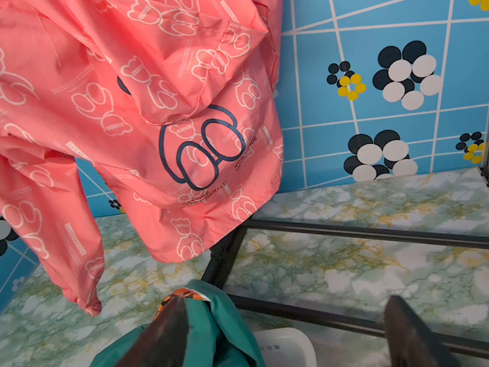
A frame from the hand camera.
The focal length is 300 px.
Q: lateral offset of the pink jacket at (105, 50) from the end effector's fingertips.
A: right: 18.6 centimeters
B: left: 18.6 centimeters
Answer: B
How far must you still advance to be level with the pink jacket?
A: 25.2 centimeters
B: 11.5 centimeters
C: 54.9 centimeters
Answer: A
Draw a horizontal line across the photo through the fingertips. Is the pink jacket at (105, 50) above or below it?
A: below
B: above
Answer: B
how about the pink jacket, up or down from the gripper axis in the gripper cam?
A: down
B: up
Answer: B
